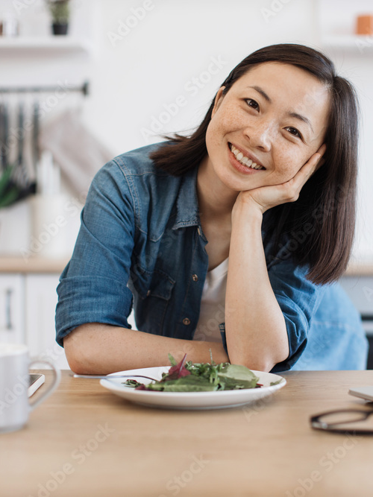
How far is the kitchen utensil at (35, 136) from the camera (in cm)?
273.4
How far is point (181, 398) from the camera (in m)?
0.760
